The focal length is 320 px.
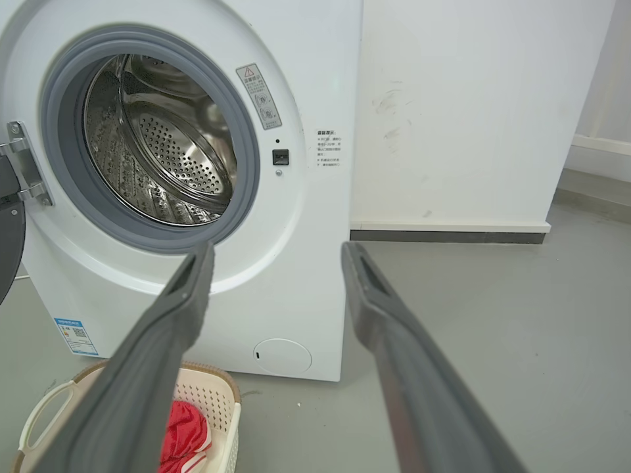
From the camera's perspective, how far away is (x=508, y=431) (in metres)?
0.59

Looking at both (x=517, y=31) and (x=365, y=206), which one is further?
(x=365, y=206)

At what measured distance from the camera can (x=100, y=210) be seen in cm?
51.0

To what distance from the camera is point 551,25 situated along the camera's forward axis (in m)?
0.84

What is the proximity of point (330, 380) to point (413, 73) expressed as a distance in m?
0.80

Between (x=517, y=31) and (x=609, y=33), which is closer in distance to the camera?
(x=517, y=31)

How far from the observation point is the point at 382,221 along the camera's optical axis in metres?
1.12

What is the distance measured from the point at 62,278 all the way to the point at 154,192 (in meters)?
0.31

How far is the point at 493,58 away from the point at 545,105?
0.20m

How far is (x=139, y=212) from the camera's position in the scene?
1.914 feet

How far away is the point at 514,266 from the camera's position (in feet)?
3.43

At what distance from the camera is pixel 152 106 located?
769mm

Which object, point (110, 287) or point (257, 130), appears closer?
point (257, 130)

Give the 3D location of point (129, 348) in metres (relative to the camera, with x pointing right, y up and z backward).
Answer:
(-0.041, -0.025, -0.068)

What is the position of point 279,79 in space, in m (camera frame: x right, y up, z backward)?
(-0.044, 0.190, -0.389)

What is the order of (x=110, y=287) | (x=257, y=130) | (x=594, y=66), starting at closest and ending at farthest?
(x=257, y=130) → (x=110, y=287) → (x=594, y=66)

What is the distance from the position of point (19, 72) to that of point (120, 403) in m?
0.57

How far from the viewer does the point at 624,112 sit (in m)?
1.22

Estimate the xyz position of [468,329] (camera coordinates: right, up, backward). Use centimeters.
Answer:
(36.1, -22.1, -82.8)

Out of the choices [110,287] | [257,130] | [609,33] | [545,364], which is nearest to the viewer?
[257,130]

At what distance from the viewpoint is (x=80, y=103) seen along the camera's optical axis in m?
0.46

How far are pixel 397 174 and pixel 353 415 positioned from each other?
0.70 m

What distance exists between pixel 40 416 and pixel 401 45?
108.7 cm
